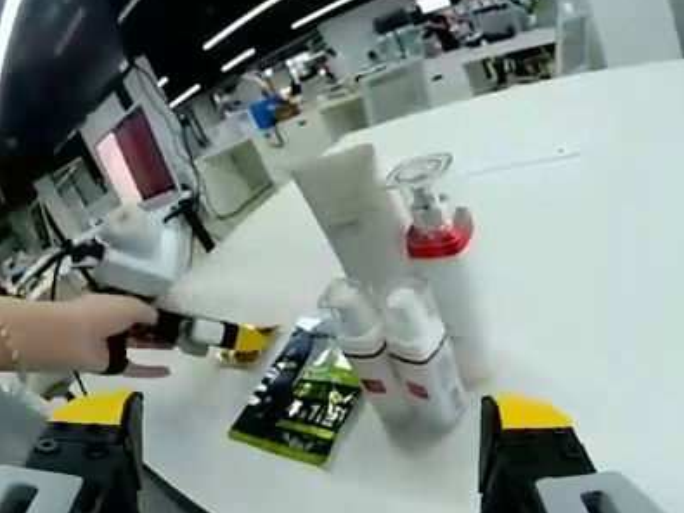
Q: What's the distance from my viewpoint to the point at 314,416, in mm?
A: 284 mm
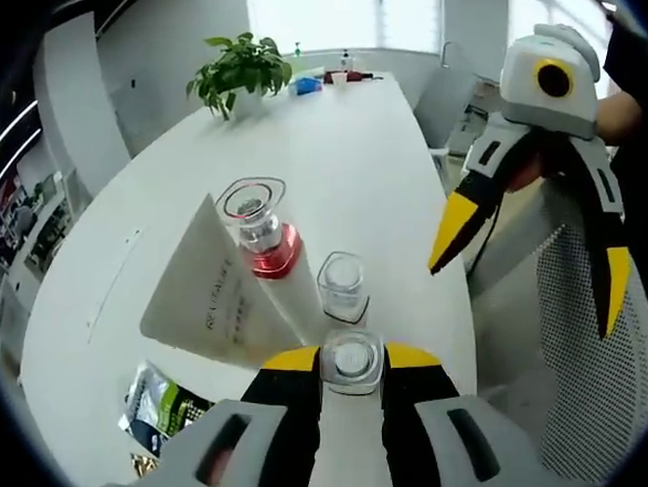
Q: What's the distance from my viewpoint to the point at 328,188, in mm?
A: 390 mm
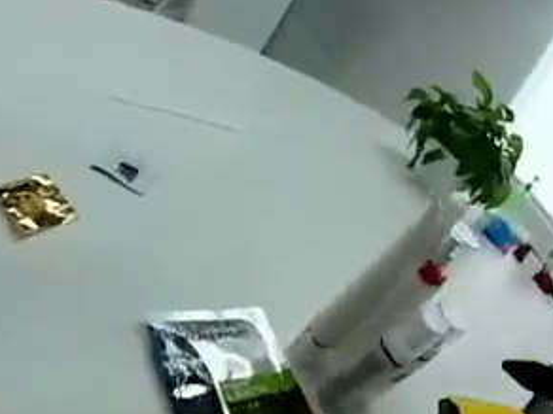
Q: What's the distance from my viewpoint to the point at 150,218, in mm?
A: 362 mm
